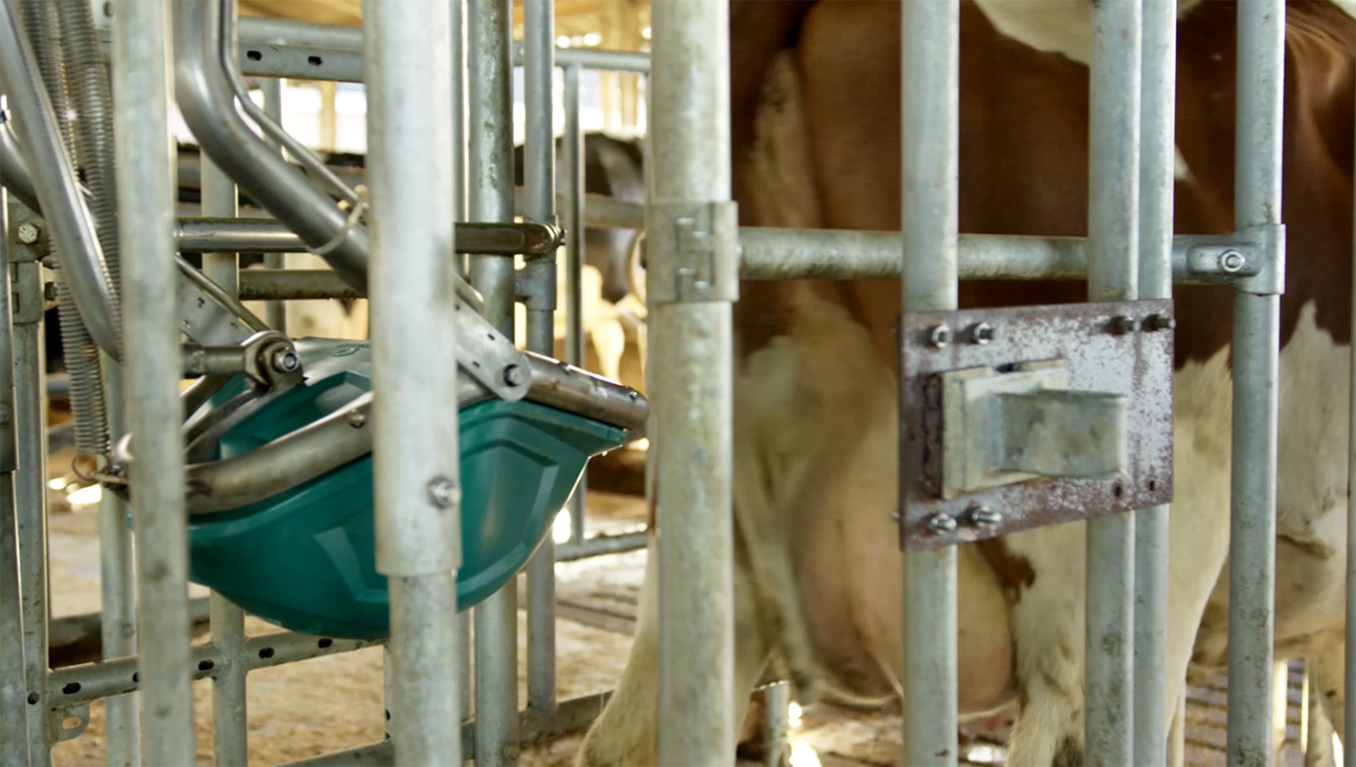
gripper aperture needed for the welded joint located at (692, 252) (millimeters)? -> ~75 millimeters
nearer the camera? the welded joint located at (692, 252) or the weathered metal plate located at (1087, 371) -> the welded joint
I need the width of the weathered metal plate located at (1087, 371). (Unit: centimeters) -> ~26.3 centimeters
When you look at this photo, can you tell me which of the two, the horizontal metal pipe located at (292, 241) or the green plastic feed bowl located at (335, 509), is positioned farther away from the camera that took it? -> the horizontal metal pipe
